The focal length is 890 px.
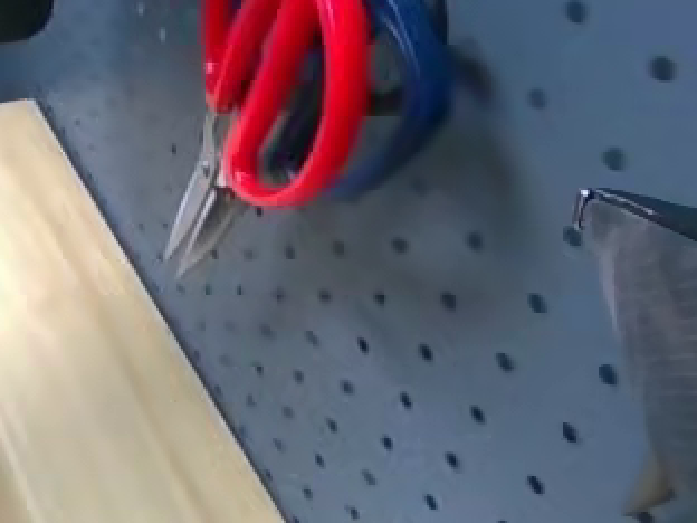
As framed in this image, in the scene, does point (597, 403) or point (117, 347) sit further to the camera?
point (117, 347)

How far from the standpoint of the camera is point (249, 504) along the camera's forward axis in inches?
15.55

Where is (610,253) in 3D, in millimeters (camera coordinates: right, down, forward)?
(30, -1, 109)

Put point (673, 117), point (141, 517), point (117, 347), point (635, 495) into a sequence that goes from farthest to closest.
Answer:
point (117, 347) > point (141, 517) > point (635, 495) > point (673, 117)

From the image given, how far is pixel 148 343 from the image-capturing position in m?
0.447

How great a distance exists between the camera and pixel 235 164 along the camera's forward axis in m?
0.259

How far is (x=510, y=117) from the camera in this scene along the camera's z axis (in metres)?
0.233

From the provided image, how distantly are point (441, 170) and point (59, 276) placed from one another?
276 millimetres

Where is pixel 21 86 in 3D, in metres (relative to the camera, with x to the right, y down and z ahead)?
(-0.232, -0.124, 0.595)

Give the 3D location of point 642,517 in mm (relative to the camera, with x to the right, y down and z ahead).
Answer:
(72, 63, 244)

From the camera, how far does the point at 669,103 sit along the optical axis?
0.200 metres

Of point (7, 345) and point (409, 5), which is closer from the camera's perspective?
point (409, 5)

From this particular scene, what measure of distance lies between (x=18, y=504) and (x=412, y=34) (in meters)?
0.261

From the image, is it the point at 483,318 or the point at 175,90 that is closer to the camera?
the point at 483,318

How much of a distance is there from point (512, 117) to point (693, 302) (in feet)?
0.487

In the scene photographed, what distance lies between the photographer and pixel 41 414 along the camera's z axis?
39.8cm

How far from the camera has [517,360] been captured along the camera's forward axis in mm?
259

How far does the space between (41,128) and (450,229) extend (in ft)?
1.249

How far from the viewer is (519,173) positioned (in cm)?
23.7

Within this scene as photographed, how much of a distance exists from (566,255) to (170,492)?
225 millimetres

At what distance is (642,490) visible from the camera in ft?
0.777

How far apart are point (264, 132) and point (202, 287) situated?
18.5cm

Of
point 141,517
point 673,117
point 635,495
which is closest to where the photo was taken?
point 673,117
